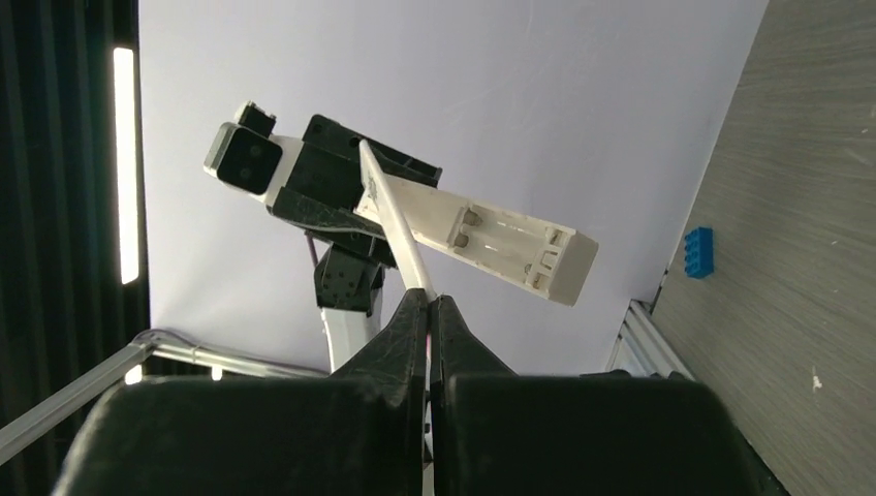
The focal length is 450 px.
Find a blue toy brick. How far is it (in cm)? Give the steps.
Location: (697, 238)
Endpoints: (698, 227), (700, 278)
Apparent size = √((700 − 698)² + (278 − 227)²) = 51 px
Actual size ≈ 6.9 cm
Depth = focal length × actual size ÷ apparent size = 450 × 6.9 ÷ 51 = 60.9 cm
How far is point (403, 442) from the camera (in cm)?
5.4
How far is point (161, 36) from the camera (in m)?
0.734
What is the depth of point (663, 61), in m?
0.678
